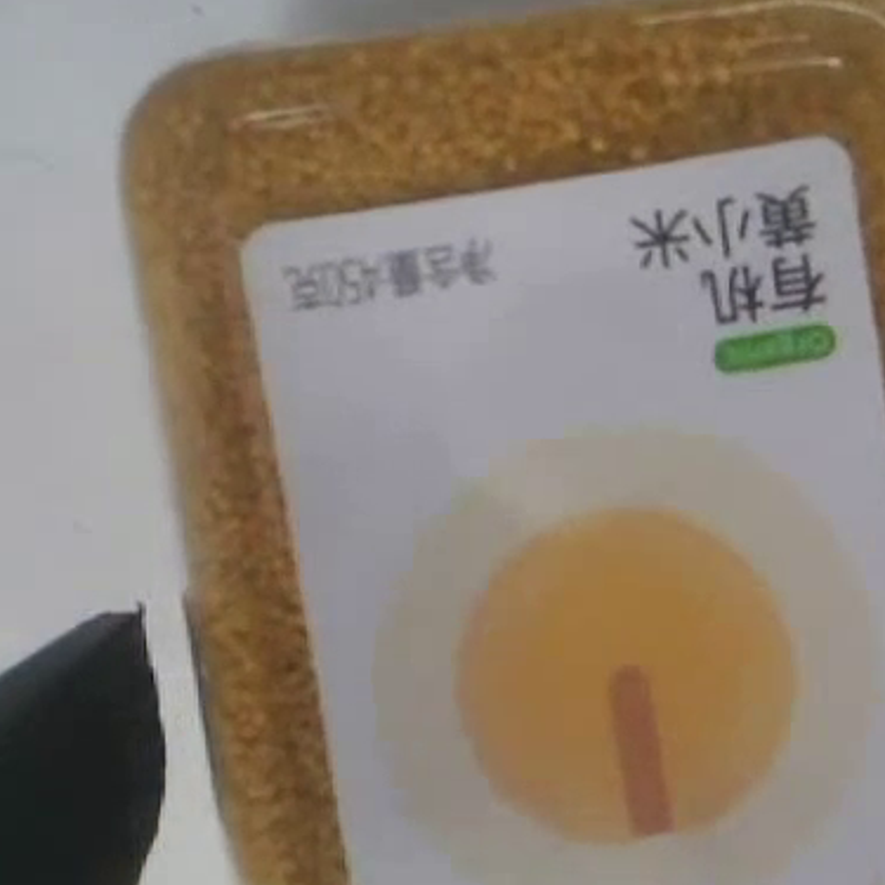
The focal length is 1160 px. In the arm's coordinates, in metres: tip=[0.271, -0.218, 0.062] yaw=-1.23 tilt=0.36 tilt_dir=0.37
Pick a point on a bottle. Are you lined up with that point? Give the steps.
Bottle: pixel (602, 440)
Where the gripper would land: (613, 696)
Offset right in the image: about -0.001 m
Offset up in the image: about 0.027 m
Image right, in the arm's axes = (cos(yaw), sin(yaw)) = (cos(-1.23), sin(-1.23)) = (0.334, -0.942)
Image up, in the arm's axes = (-sin(yaw), cos(yaw)) = (0.942, 0.334)
Move = offset right * image right + offset up * image up = -0.001 * (0.334, -0.942) + 0.027 * (0.942, 0.334) = (0.025, 0.010) m
New position = tip + move = (0.271, -0.218) + (0.025, 0.010) = (0.296, -0.208) m
Distance to move = sqrt(0.025^2 + 0.010^2) = 0.027 m
Lined up (within 0.02 m)? 0.027 >= 0.02, so no
